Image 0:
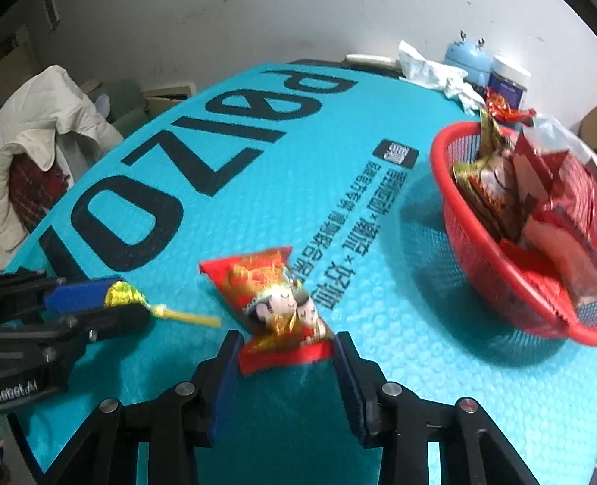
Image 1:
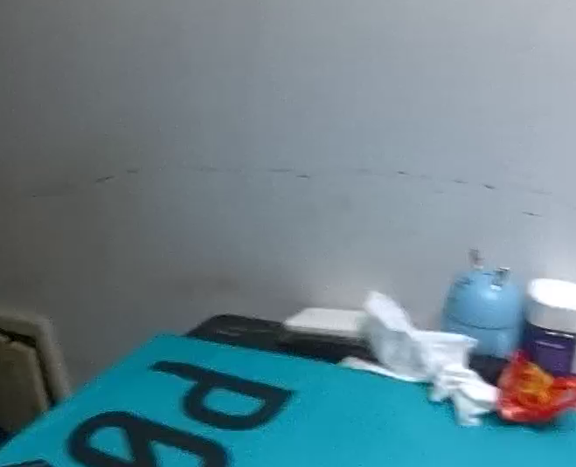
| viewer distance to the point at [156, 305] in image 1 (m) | 0.809 |
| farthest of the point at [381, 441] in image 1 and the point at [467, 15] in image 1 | point at [467, 15] in image 1 |
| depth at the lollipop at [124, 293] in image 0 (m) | 0.131 |
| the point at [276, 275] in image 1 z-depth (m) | 0.688 |
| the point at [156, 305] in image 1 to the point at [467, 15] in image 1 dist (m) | 0.592 |
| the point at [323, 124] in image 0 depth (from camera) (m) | 0.263 |
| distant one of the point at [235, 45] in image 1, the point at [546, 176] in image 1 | point at [235, 45] in image 1 |
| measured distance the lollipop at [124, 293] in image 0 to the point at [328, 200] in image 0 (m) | 0.150 |
